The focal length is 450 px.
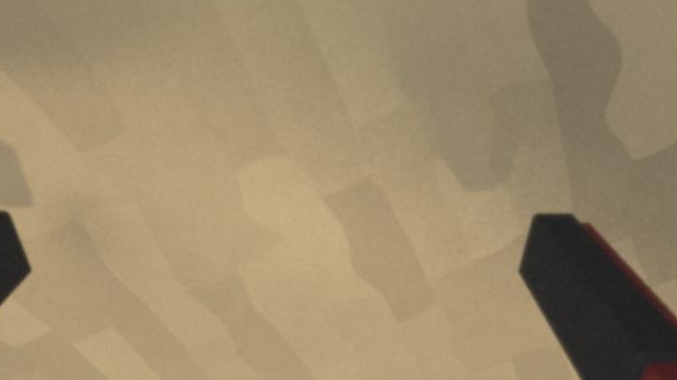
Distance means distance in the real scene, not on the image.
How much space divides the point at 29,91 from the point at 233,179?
0.04 meters

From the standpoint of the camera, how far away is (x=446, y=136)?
0.10 metres

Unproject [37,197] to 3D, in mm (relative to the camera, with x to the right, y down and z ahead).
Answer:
(-69, 2, 103)

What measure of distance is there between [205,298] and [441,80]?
0.267 feet

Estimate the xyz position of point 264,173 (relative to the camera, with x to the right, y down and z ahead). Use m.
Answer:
(-0.017, -0.004, 0.104)

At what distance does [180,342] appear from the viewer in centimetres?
12.8

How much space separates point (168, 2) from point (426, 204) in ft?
0.23

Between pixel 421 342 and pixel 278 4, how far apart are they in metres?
0.10

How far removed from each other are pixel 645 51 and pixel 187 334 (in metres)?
0.13

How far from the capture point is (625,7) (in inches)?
3.60

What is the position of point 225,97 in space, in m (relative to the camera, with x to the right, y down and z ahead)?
(-0.024, -0.019, 0.094)

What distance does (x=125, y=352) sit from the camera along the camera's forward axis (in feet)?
0.42

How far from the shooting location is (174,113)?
95mm

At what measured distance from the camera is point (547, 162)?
108mm

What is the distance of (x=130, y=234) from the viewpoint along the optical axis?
10.9 cm

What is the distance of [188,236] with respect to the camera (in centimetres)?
11.1

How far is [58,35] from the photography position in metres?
0.09

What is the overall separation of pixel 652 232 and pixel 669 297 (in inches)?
1.05
